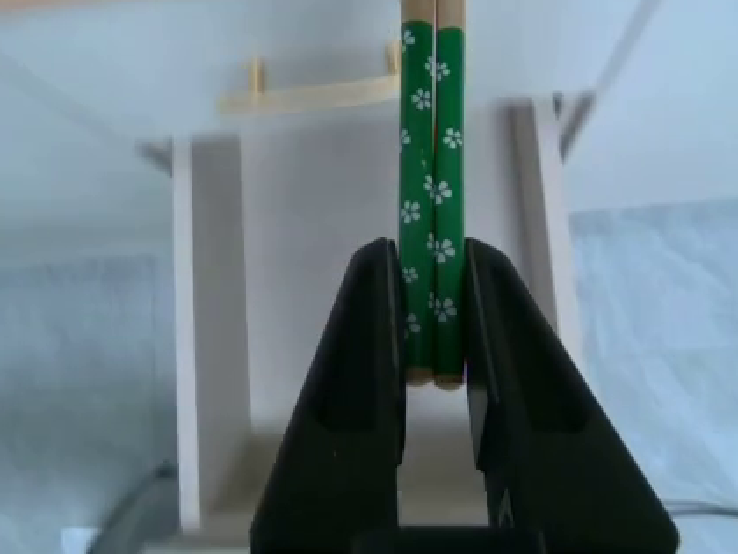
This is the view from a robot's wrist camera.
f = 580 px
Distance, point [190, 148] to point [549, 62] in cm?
Roughly 31.5cm

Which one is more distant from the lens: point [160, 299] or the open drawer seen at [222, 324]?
Point [160, 299]

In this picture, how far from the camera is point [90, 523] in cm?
Roughly 110.3cm

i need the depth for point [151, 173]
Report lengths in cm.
Roughly 58.5cm

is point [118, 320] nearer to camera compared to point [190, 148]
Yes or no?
No

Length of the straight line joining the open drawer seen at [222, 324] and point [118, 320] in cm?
Roughly 59.3cm

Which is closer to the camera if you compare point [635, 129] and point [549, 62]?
Point [549, 62]

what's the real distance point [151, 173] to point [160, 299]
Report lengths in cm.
Roughly 54.2cm

